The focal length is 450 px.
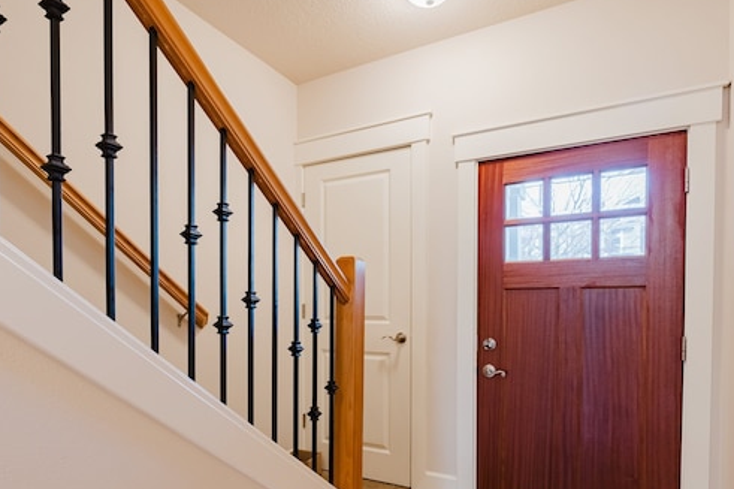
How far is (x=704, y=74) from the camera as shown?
1.89 meters

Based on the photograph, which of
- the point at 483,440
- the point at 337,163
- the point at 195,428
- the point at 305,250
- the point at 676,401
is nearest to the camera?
the point at 195,428

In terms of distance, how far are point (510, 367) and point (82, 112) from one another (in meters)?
2.16

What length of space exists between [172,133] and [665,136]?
2.20 meters

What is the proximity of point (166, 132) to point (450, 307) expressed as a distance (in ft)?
5.36

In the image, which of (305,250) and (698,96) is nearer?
(305,250)

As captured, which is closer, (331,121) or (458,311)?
(458,311)

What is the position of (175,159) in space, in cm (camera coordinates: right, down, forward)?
(-91, -40, 217)

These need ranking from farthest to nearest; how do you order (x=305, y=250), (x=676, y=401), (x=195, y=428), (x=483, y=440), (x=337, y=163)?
(x=337, y=163), (x=483, y=440), (x=676, y=401), (x=305, y=250), (x=195, y=428)

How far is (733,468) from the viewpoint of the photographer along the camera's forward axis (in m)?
1.55

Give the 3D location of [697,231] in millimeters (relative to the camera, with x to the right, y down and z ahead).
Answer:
(1347, -51, 1818)

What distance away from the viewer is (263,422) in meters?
2.42

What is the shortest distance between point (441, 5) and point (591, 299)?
60.7 inches

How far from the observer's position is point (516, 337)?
2.16 metres

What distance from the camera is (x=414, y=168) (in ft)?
8.18

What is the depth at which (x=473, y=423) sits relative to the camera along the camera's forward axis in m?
2.20

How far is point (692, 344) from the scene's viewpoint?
5.87 feet

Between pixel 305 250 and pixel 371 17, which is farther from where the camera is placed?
pixel 371 17

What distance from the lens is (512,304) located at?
7.16 ft

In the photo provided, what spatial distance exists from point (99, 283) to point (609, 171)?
7.25 feet

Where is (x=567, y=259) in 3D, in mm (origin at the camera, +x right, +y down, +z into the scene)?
(930, 73, 2068)

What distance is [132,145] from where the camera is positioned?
1.98 metres

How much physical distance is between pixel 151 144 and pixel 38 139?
1.00 metres
